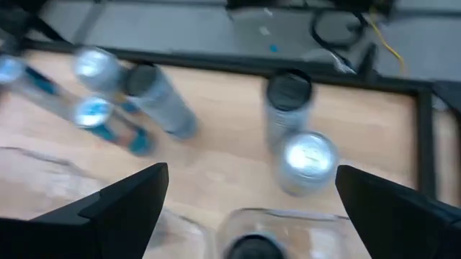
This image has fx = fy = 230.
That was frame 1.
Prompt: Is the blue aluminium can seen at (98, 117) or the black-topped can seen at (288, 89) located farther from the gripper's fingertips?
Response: blue aluminium can

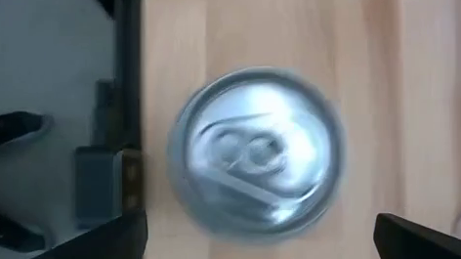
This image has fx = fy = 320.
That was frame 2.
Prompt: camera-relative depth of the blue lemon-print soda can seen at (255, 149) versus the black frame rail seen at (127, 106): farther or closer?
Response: closer

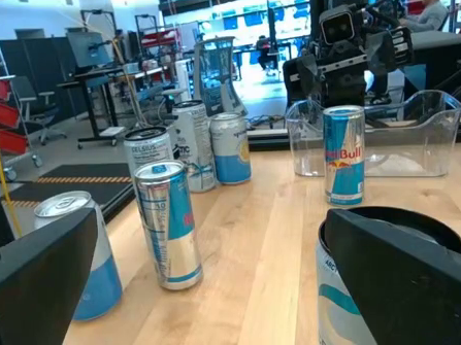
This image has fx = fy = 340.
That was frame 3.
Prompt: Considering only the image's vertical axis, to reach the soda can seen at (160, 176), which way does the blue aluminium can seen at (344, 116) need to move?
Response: down

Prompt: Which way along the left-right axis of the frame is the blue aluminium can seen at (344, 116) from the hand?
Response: right

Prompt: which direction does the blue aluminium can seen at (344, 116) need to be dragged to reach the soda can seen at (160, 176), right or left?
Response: left

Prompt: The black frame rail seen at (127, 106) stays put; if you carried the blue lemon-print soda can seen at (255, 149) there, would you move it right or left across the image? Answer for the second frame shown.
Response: left

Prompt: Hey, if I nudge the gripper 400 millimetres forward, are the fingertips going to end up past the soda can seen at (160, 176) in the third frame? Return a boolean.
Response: True

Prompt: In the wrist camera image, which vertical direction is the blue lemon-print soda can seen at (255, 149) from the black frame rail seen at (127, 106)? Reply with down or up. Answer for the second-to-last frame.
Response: down

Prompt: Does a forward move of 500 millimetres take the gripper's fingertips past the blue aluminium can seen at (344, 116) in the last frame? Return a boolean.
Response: True

